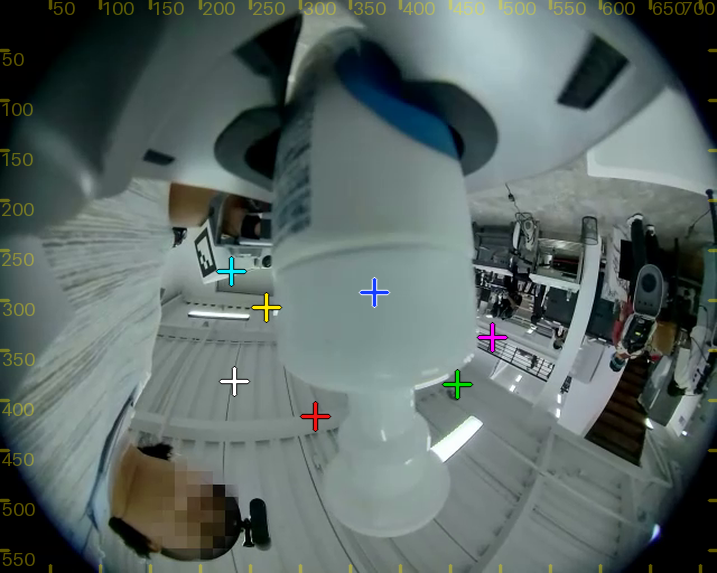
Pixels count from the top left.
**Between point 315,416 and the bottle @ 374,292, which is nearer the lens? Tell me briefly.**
The bottle @ 374,292, I think.

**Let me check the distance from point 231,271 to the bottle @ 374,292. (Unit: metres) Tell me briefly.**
roughly 0.20m

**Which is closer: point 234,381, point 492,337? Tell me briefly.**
point 234,381

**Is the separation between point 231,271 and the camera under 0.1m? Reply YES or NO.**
NO

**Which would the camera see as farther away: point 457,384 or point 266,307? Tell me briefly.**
The farther one is point 266,307.

